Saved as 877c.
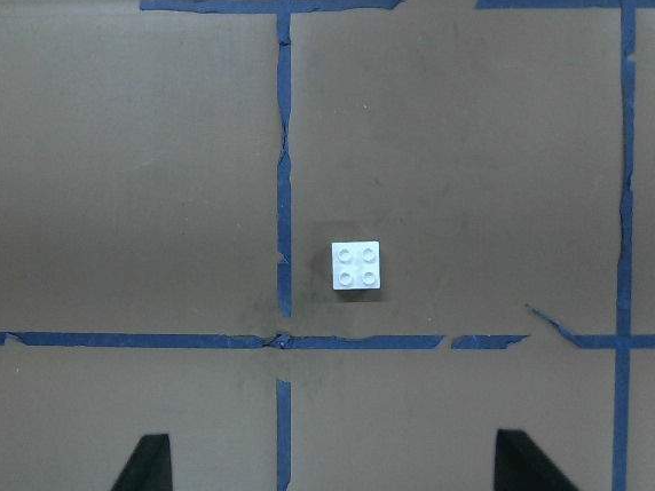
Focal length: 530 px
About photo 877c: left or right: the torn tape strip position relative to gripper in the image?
Right

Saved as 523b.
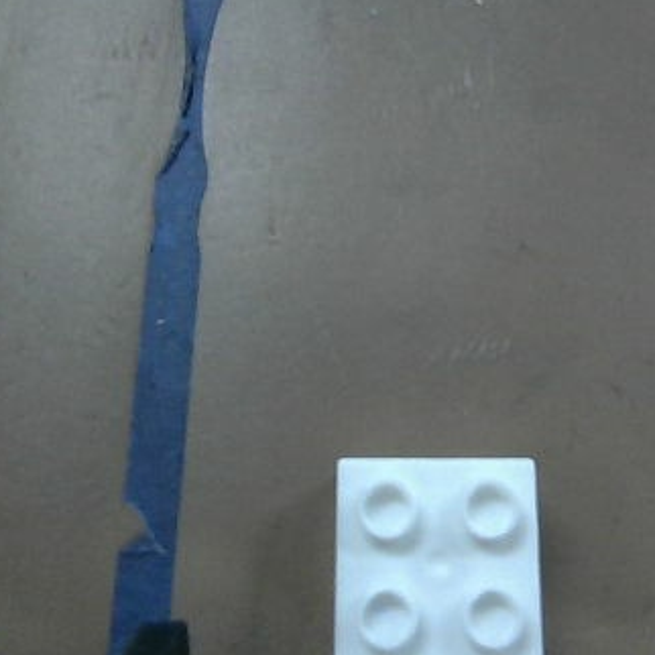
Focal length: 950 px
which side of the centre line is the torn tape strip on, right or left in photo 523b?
Left

